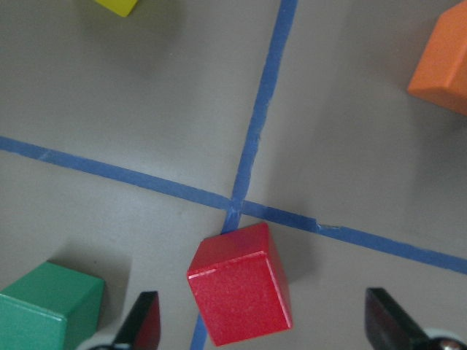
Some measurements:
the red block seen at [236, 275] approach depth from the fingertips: 1.1in
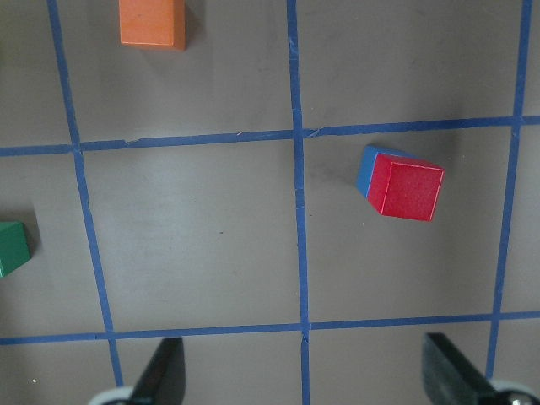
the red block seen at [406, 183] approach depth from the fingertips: 7.5in
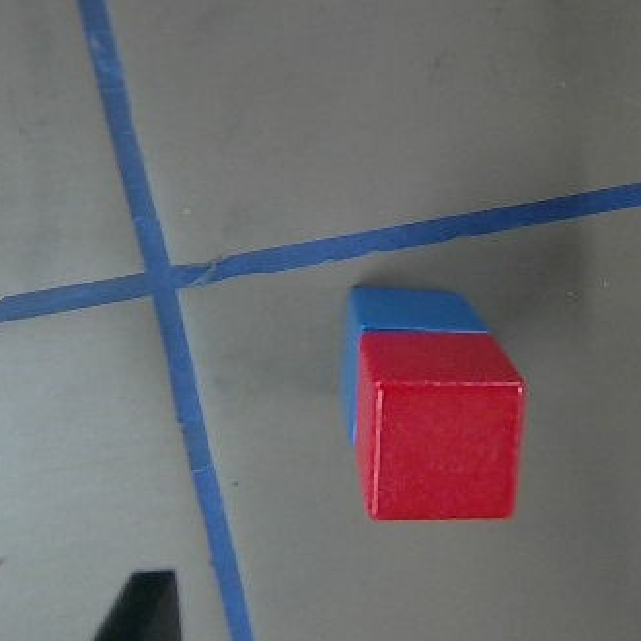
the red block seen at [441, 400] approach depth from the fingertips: 4.9in
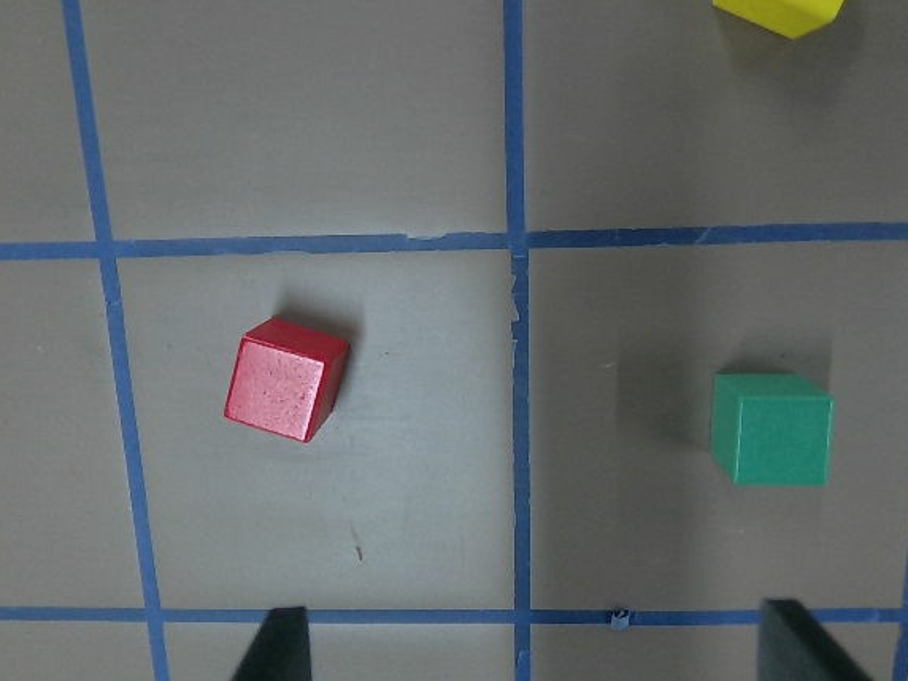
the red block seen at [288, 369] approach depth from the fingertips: 9.1in
